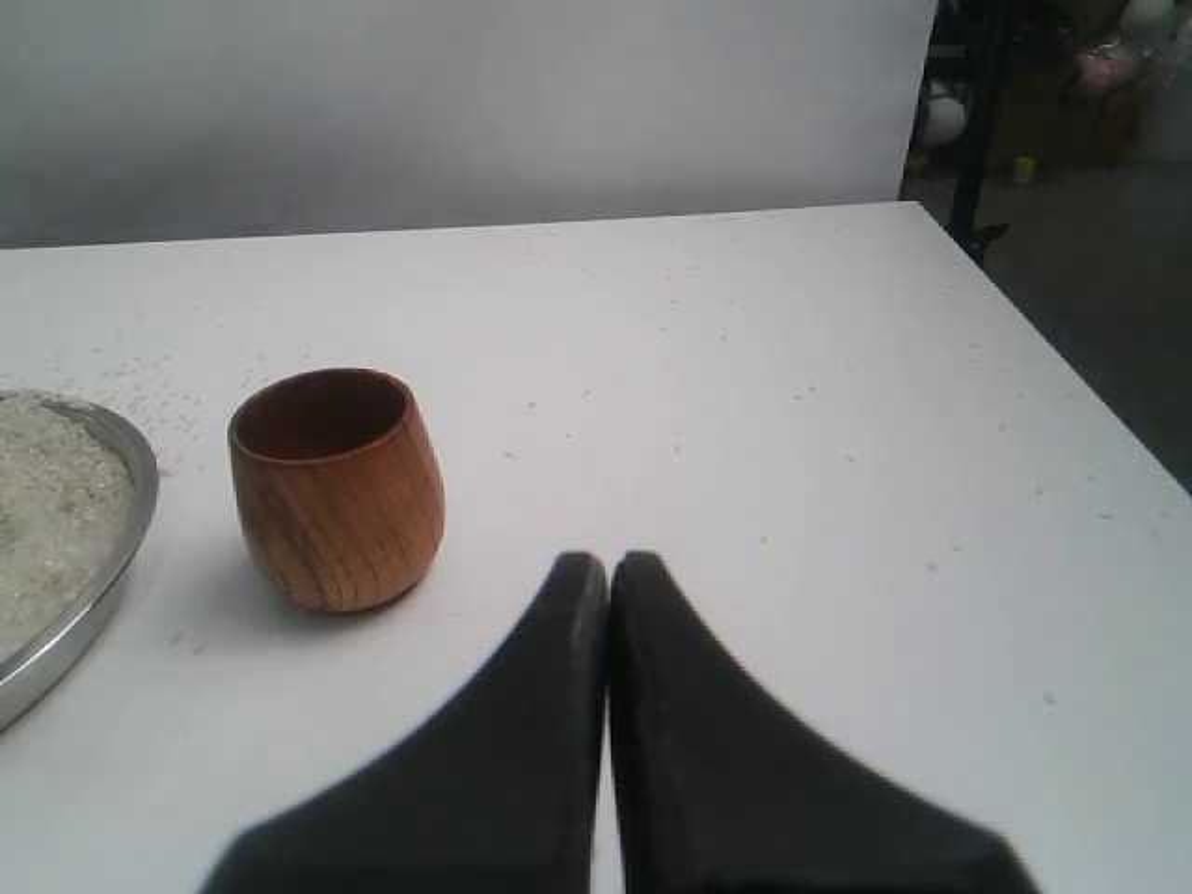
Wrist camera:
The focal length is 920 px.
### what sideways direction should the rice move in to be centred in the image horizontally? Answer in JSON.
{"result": "right"}

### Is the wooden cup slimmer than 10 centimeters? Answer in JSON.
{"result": true}

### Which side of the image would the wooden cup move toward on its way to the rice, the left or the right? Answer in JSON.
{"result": "left"}

